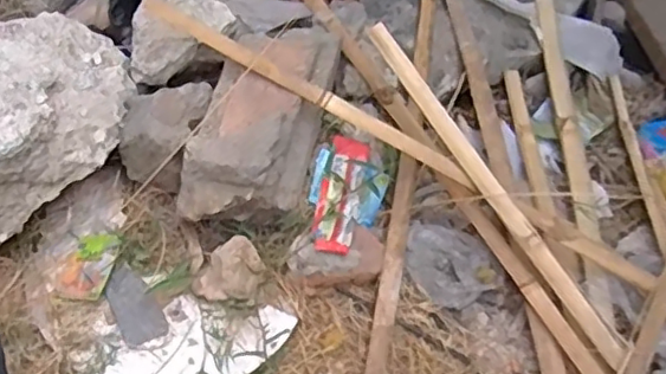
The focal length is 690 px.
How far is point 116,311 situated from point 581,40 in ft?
2.883

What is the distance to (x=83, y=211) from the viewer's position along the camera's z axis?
37.03 inches

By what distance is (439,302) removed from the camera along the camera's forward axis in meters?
0.940

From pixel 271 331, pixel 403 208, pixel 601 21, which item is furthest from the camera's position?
pixel 601 21

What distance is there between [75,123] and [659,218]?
82.2cm

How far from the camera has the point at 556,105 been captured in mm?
1140

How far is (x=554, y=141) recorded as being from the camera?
1128mm

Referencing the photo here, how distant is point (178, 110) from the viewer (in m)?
0.918

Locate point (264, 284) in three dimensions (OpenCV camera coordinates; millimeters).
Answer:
(-94, 128, 903)

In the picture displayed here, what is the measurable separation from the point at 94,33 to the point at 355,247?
508 mm

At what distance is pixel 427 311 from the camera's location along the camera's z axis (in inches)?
36.86

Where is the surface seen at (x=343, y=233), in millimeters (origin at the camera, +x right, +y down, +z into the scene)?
(8, 62, 945)

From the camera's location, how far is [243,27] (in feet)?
3.456

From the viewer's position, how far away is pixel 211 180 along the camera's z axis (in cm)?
86.4

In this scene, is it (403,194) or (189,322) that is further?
(403,194)

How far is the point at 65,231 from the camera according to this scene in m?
0.919

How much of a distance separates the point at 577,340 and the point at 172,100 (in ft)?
1.922

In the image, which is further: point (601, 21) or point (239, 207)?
point (601, 21)

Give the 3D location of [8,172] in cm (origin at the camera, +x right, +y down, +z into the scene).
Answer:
(-39.3, -1.8, 77.4)

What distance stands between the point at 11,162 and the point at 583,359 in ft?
2.354

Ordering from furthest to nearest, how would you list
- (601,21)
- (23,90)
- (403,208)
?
(601,21) > (403,208) > (23,90)

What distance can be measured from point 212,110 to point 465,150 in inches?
13.36
